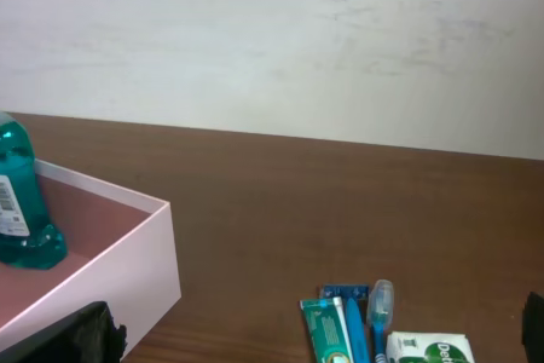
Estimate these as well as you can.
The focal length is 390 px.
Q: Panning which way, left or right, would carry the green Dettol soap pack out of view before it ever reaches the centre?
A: left
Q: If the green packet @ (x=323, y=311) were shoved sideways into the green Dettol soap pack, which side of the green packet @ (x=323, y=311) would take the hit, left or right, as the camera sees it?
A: right
